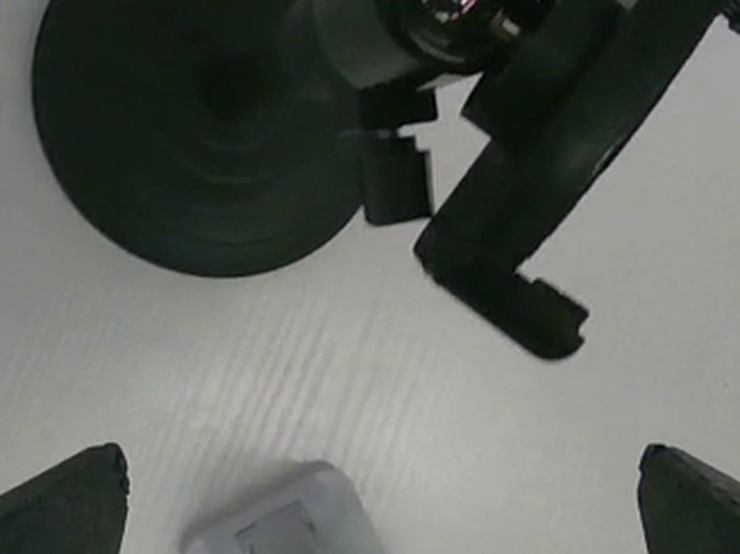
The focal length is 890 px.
Q: From the jaws, how far left or right is the round-based mount at (212, 189) in m? Return JSON. Count right as positive.
A: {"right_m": -0.055}
Q: Depth to the round-based mount at (212, 189), please. In m, please. Return JSON.
A: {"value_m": 0.282}
